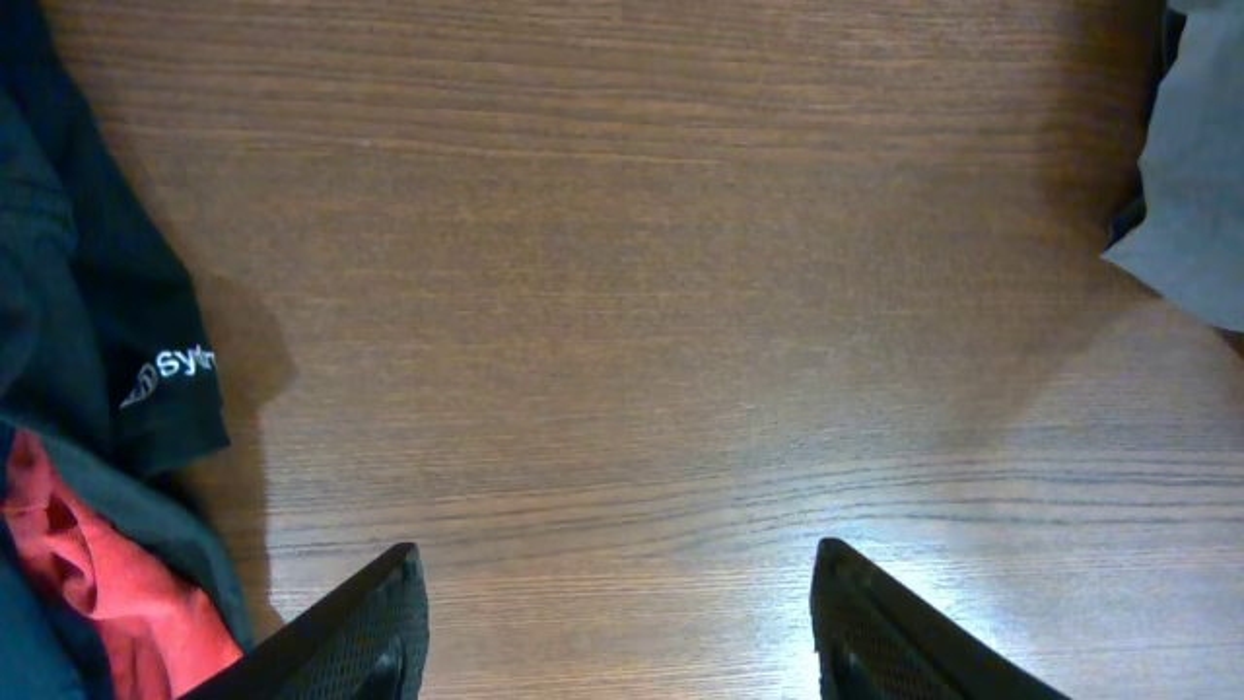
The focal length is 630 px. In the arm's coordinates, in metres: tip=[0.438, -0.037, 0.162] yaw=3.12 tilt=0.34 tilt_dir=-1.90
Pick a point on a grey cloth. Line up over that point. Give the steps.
Grey cloth: pixel (1180, 251)
Where the gripper would land: (578, 377)
Error right in the image: about 0.253 m
Error up in the image: about 0.054 m
Image right, in the arm's axes = (cos(yaw), sin(yaw)) = (cos(3.12), sin(3.12)) = (-1.000, 0.022)
Image up, in the arm's axes = (-sin(yaw), cos(yaw)) = (-0.022, -1.000)
Move = error right * image right + error up * image up = 0.253 * (-1.000, 0.022) + 0.054 * (-0.022, -1.000) = (-0.254, -0.048) m
New position = tip + move = (0.438, -0.037) + (-0.254, -0.048) = (0.184, -0.085) m
Length of the move = sqrt((-0.254)^2 + (-0.048)^2) = 0.258 m
Lined up before moving (within 0.02 m)? 0.258 >= 0.02, so no
